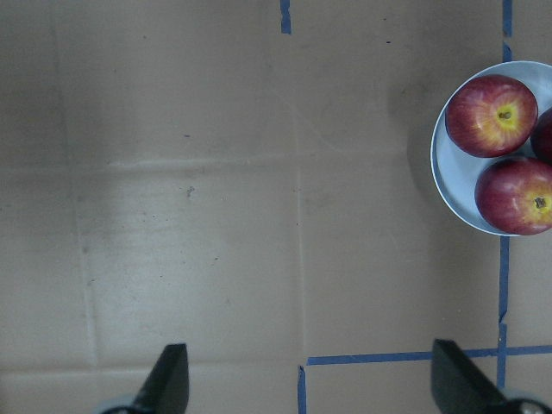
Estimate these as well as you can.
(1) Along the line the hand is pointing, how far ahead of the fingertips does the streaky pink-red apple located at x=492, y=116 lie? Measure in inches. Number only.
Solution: 8.6
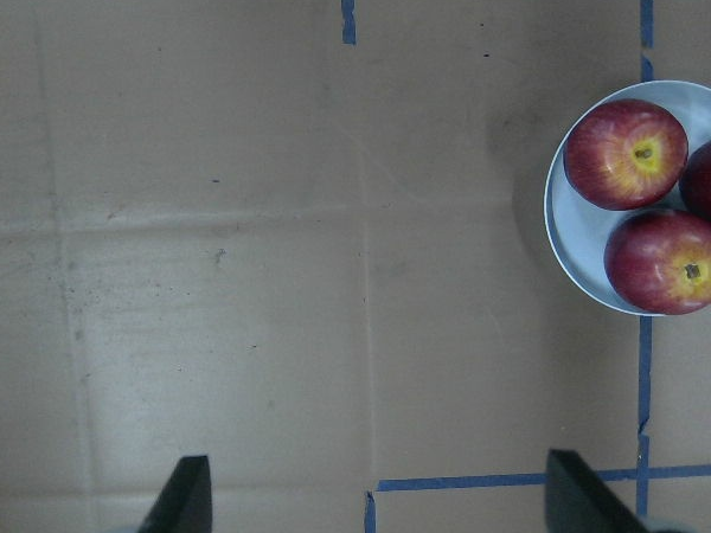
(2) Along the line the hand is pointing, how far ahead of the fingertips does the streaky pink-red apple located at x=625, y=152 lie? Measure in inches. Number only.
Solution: 8.9
